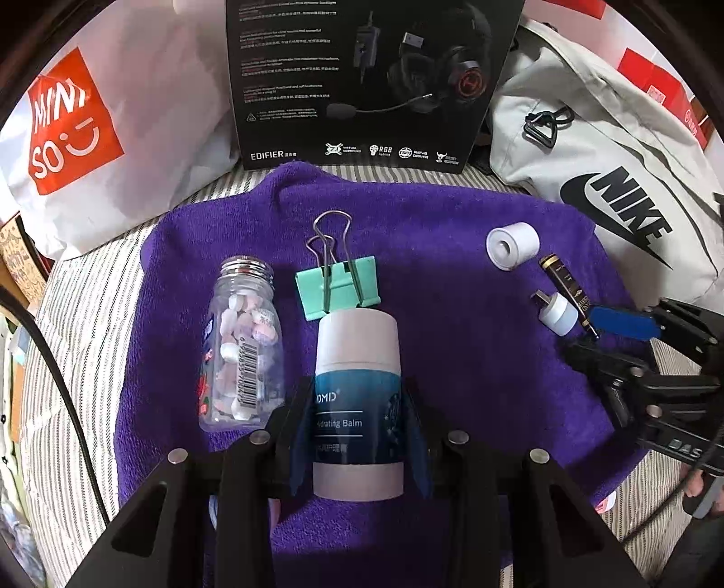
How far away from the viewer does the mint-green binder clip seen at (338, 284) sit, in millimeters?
Looking through the camera, the mint-green binder clip seen at (338, 284) is about 140 millimeters away.

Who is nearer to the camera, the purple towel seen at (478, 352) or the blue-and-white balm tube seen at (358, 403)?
Of the purple towel seen at (478, 352) and the blue-and-white balm tube seen at (358, 403), the shallower in depth is the blue-and-white balm tube.

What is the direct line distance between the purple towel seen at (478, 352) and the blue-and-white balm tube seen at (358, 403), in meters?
The purple towel seen at (478, 352) and the blue-and-white balm tube seen at (358, 403) sit about 0.088 meters from each other.

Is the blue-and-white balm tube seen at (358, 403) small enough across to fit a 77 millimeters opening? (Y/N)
Y.

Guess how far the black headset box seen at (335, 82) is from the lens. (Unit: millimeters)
The black headset box seen at (335, 82) has a depth from the camera of 151 millimeters.

